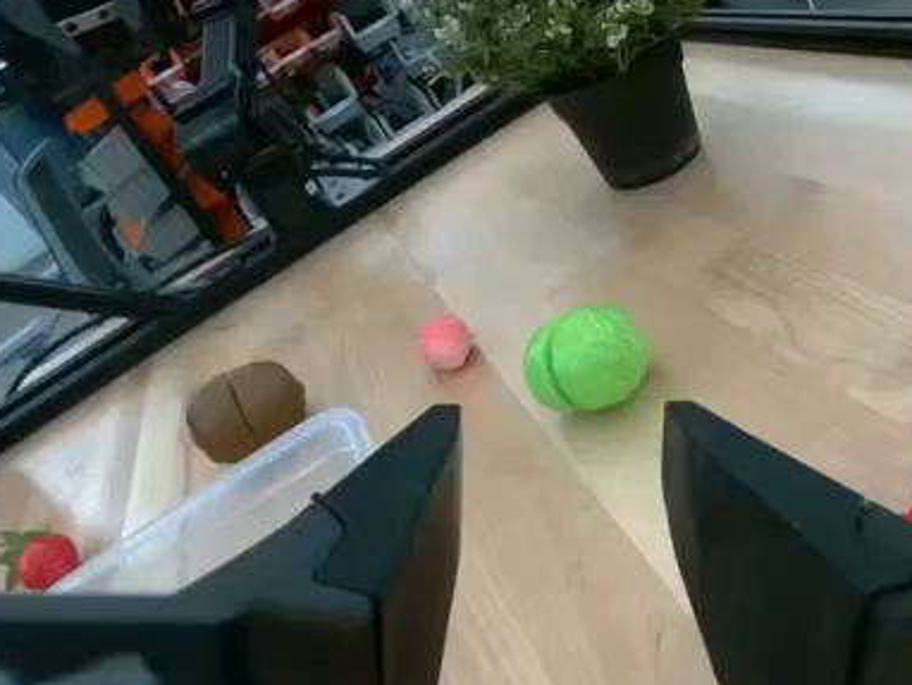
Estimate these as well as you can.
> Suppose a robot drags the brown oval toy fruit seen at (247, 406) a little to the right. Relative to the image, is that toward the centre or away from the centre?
Toward the centre
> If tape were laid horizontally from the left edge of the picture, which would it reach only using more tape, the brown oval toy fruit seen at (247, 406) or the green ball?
The green ball
